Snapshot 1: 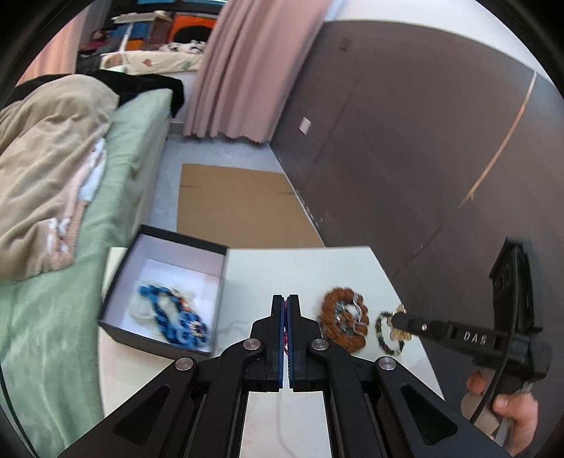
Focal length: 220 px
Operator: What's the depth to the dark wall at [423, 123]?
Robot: I'd estimate 0.559 metres.
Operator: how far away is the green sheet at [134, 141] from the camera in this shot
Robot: It's 0.414 metres away.
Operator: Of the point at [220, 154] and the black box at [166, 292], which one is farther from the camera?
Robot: The point at [220, 154], by depth.
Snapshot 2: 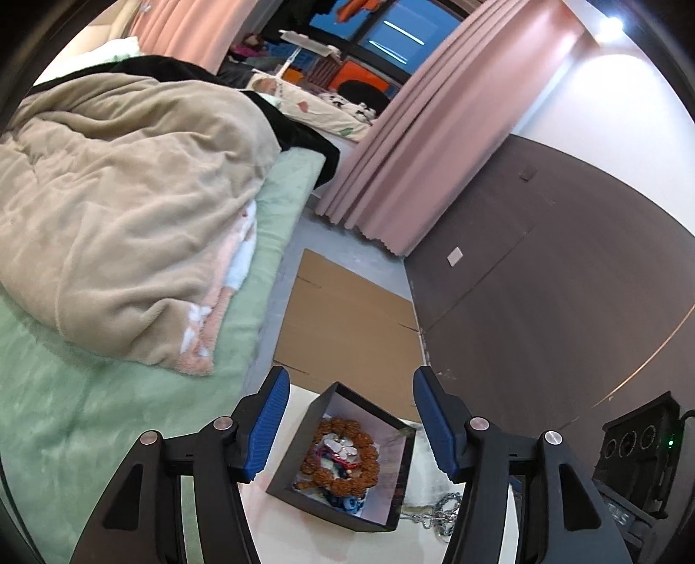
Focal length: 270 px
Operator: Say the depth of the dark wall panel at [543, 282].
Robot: 0.795 metres from the camera.
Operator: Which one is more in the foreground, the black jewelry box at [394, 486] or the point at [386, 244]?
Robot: The closer one is the black jewelry box at [394, 486].
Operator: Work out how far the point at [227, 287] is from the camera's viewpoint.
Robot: Maybe 0.311 metres.
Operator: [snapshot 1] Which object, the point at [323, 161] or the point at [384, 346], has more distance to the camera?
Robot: Farther: the point at [323, 161]
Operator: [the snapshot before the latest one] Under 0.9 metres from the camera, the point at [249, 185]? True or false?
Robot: False
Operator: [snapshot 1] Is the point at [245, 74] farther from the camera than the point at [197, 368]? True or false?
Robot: True
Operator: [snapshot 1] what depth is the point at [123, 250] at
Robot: I'd say 0.225 metres.
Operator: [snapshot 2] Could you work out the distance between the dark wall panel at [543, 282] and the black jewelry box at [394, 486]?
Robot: roughly 0.924 metres
